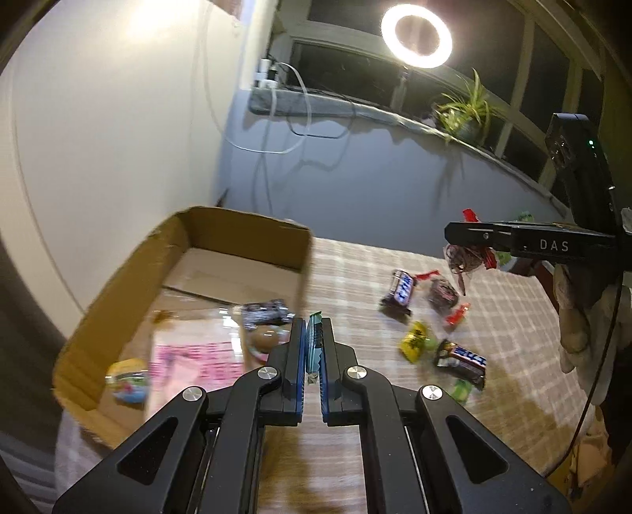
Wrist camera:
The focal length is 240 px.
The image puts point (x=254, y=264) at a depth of 29.8 centimetres.
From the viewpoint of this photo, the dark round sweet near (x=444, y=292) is 28.7 centimetres away.
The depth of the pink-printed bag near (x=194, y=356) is 15.6 centimetres.
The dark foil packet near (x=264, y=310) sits 23.4 centimetres from the camera.
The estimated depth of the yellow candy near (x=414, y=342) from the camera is 24.3 centimetres.
